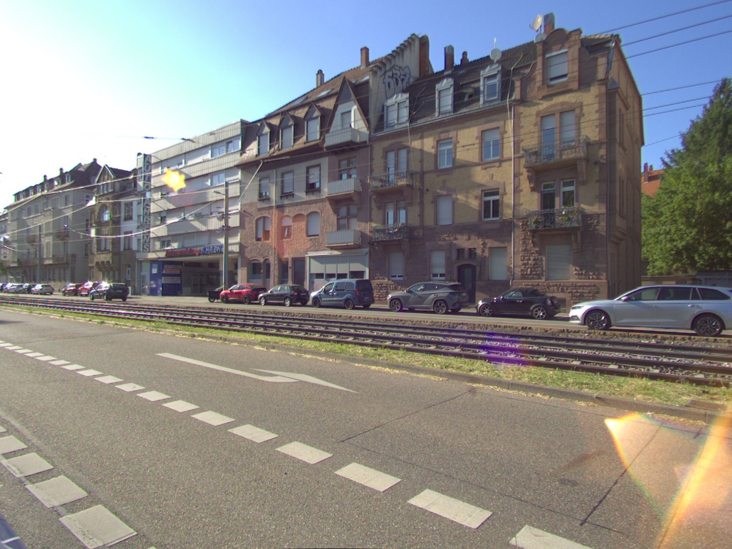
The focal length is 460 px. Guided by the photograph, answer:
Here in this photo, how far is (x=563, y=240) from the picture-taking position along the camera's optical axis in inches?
963

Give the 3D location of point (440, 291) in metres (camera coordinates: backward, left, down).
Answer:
(-23.70, -3.79, 0.82)

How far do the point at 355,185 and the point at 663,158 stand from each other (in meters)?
35.9

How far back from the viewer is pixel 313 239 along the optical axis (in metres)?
35.4

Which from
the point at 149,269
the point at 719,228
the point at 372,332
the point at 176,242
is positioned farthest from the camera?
the point at 149,269

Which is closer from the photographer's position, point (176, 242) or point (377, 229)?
point (377, 229)

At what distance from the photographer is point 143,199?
4931 cm

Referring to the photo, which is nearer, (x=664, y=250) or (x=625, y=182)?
(x=625, y=182)

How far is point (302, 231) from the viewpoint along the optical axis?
3614 cm

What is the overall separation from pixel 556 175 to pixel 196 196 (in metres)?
33.8

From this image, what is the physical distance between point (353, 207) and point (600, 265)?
1653 centimetres

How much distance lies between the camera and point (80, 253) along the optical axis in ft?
215

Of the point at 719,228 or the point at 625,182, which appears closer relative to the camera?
the point at 625,182

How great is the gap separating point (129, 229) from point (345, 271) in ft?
113

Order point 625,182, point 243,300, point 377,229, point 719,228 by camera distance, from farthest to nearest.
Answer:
1. point 719,228
2. point 243,300
3. point 377,229
4. point 625,182

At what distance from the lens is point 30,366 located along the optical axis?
741 centimetres

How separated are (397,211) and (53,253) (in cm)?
6192

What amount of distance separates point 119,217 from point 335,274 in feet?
119

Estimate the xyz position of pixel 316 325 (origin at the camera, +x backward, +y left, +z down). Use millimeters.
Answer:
(-16139, 1779, 1783)

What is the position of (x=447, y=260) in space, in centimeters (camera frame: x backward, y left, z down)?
(-2853, -500, -85)

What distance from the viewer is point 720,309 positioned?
13041mm

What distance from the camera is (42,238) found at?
2828 inches

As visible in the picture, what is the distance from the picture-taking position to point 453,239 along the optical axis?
93.2ft
